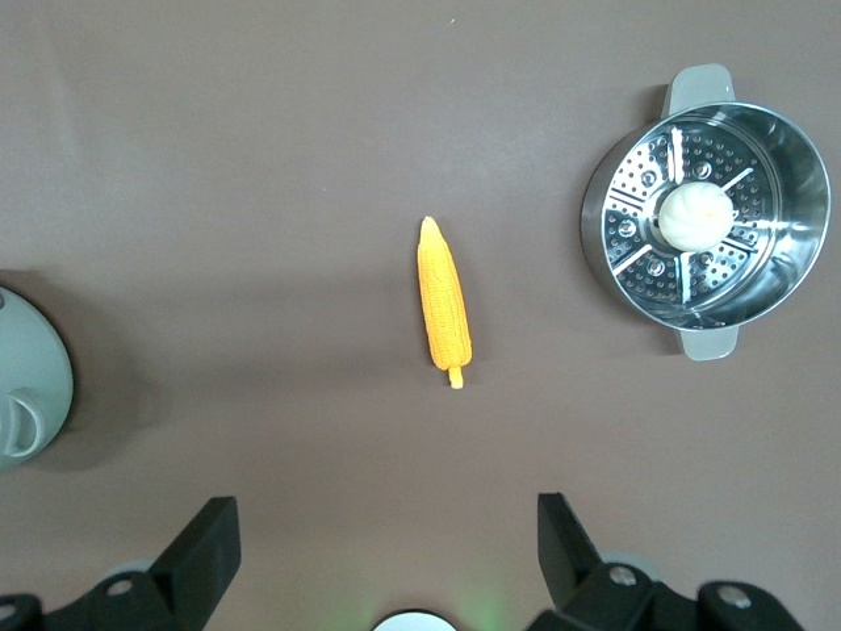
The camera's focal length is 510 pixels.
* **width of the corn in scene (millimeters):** 51
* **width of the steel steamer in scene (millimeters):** 253
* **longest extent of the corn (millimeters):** 208
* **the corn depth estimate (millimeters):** 590
